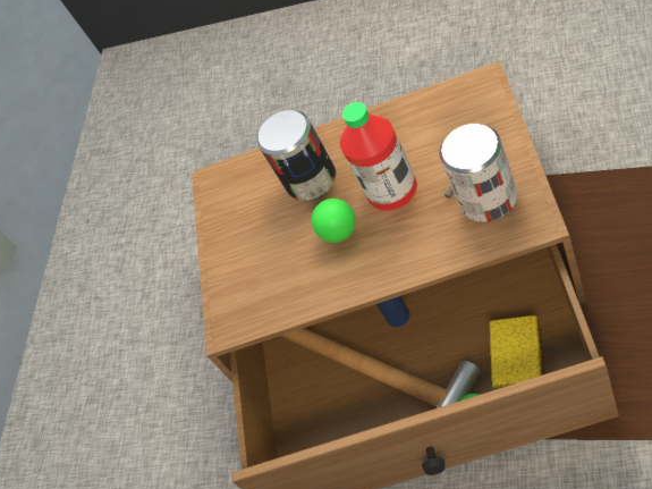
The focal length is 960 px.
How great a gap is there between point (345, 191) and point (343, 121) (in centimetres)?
12.5

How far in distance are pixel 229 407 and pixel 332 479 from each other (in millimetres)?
252

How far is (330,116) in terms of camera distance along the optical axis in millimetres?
1602

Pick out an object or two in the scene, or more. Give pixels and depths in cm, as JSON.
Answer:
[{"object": "ball", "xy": [333, 220], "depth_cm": 119.7}, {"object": "can", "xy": [296, 154], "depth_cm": 121.7}, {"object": "bottle", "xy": [377, 158], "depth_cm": 115.5}, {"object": "sponge", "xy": [515, 351], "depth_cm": 119.9}]

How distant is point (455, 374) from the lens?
1222 mm

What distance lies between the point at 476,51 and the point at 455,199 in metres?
0.450

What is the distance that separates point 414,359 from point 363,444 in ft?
0.705

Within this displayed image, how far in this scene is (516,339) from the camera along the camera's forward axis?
1.207 meters

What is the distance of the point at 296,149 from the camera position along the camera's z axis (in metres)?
1.210

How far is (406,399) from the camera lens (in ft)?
4.108

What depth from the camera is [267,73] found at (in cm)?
171.6

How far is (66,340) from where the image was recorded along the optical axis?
152.9cm

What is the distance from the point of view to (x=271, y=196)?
4.341 ft

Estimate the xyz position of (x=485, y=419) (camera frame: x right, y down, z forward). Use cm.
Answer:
(18.3, 19.9, 109.3)

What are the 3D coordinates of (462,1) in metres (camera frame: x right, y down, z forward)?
(0.237, -0.423, 1.646)
